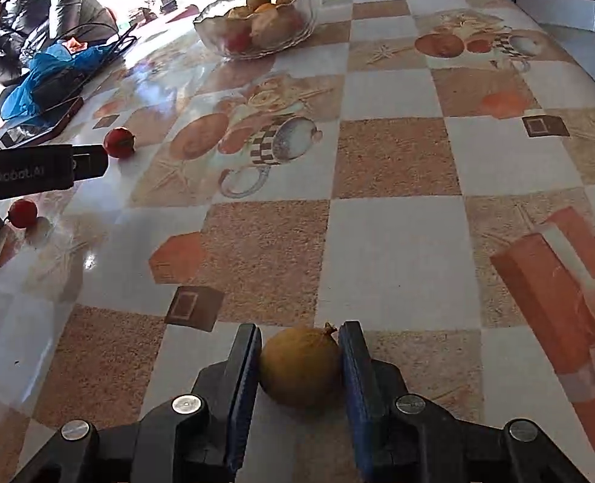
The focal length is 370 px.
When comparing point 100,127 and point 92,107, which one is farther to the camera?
point 92,107

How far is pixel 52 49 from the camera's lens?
1.302 ft

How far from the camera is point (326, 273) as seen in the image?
149 millimetres

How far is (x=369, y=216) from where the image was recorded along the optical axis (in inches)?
6.39

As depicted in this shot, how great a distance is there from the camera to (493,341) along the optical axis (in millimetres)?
114

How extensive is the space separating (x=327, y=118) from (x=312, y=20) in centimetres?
13.7

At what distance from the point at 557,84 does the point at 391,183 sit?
0.149 metres

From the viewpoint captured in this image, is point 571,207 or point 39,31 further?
point 39,31

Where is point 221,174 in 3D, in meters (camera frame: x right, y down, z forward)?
(-0.043, -0.038, 0.206)

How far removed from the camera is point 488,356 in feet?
0.365

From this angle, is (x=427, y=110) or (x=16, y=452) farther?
(x=427, y=110)

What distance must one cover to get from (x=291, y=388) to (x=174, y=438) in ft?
0.153

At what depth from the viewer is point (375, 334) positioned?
5.04 inches

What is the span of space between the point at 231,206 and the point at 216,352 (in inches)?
3.07

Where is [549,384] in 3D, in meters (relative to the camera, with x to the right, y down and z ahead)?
(0.084, 0.048, 0.098)

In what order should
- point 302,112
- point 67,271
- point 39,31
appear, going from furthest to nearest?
point 39,31 → point 302,112 → point 67,271

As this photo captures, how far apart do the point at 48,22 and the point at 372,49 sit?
1.411 metres

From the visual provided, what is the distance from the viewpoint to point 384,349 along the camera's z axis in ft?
0.405

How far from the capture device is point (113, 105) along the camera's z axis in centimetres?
32.5

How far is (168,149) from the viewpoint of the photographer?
238mm

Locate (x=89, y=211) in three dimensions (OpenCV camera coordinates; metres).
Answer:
(-0.137, -0.020, 0.218)

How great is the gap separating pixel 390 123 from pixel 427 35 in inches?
5.65

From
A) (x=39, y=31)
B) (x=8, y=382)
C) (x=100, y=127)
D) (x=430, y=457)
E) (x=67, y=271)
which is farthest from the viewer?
(x=39, y=31)
